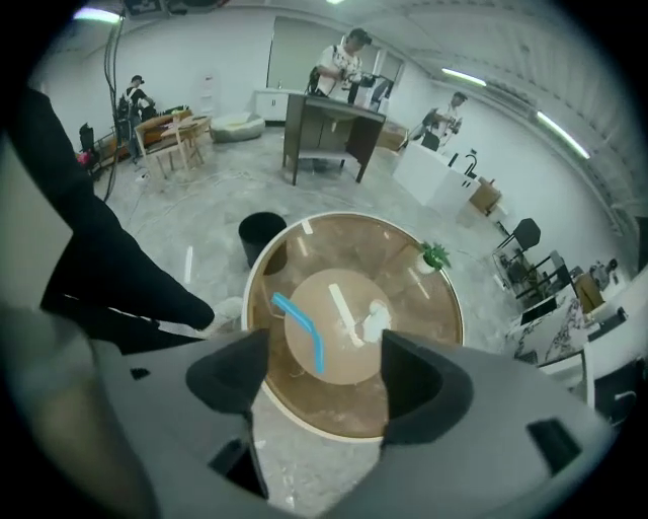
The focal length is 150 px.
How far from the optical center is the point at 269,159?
151.0 cm

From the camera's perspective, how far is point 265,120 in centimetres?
232.3

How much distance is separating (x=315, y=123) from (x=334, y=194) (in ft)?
2.47

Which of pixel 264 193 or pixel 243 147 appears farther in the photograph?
pixel 243 147

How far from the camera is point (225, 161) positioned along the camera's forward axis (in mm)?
1374

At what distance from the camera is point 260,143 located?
1810mm

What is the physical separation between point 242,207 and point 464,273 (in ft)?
6.42

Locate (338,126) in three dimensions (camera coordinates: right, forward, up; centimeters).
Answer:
(16.7, 127.9, 135.0)

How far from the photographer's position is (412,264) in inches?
19.29

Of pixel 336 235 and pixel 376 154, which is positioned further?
pixel 376 154

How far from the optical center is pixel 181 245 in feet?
2.43

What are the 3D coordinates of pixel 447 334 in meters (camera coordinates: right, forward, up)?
(0.370, 0.350, -0.228)

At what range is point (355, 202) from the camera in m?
1.30

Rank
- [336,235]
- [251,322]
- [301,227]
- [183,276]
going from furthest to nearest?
[183,276] > [336,235] > [301,227] > [251,322]

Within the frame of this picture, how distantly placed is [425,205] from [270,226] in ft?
5.90

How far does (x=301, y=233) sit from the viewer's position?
42.9 centimetres

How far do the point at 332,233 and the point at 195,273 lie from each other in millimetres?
754
